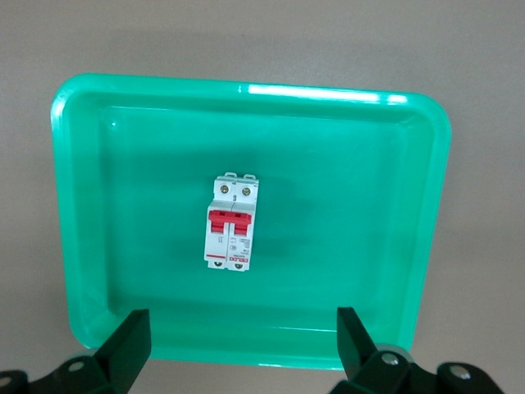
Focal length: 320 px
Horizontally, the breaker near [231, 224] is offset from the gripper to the left.
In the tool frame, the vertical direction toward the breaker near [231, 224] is up.
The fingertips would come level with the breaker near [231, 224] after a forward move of 7.8 cm.
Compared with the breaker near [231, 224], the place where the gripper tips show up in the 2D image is lower.
